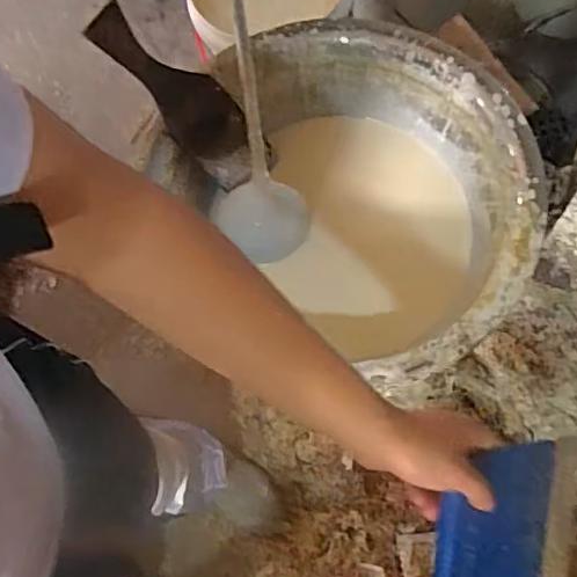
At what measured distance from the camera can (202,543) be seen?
47.23 inches

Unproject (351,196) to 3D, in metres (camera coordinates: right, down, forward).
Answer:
(0.080, -0.112, 0.781)

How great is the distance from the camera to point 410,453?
0.42 m

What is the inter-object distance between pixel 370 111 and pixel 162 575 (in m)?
0.88

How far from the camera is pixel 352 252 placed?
31.02 inches

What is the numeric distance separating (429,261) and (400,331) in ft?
0.30

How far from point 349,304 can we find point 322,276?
1.79 inches

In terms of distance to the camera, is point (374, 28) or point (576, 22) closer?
point (374, 28)

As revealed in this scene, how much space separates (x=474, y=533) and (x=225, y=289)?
25.5 centimetres

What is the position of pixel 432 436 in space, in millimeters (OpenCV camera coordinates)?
(99, 99, 432)

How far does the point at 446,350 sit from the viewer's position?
24.02 inches

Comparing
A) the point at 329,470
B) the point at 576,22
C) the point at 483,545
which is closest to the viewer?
the point at 483,545

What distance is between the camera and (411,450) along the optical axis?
42.4cm

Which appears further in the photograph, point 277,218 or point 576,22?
point 576,22

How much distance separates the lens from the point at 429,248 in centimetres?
76.0

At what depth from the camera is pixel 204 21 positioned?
115.6 centimetres

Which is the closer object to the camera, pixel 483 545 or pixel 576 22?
pixel 483 545

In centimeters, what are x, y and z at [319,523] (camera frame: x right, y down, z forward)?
(6.0, 41.8, 115.4)

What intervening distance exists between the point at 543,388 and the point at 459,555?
1.476 ft

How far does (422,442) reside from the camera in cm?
42.7

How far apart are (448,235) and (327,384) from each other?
0.40 meters

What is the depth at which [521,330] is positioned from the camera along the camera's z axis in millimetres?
805

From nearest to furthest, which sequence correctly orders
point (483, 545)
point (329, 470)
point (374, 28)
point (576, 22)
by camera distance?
point (483, 545) < point (374, 28) < point (329, 470) < point (576, 22)
